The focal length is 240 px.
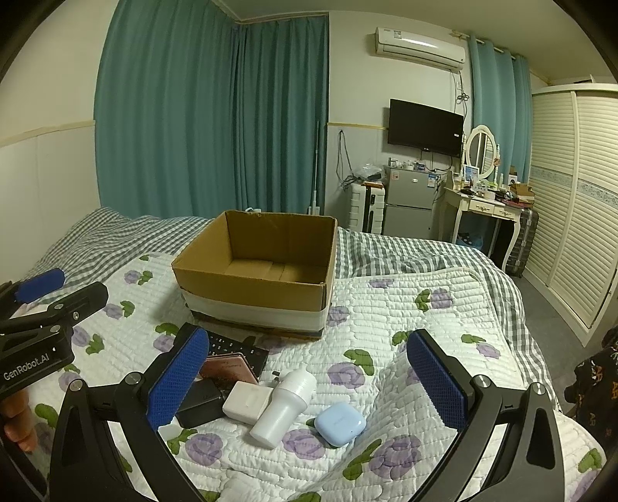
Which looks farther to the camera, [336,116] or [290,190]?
[290,190]

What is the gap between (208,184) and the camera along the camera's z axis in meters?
1.815

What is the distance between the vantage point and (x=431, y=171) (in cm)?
181.4

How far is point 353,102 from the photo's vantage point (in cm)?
182.6

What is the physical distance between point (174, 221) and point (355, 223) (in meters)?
1.446

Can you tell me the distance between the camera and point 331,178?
2163 millimetres

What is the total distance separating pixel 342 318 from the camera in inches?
14.73

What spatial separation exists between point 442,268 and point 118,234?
870 millimetres

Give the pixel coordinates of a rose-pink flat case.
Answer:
(228, 369)

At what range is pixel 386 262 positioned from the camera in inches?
18.41

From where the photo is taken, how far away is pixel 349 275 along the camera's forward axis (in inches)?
18.97

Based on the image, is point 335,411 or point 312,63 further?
point 312,63

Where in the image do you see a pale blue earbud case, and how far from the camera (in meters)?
[340, 424], 0.211 meters

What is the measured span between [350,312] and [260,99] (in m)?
2.354

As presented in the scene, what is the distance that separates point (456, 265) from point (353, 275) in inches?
8.51

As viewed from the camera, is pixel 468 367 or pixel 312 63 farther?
pixel 312 63

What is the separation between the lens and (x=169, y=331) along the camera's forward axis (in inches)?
12.98

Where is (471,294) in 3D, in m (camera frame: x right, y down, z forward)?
(0.295, 0.063, 0.359)

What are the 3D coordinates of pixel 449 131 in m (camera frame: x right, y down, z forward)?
(1.289, -1.181, 1.683)
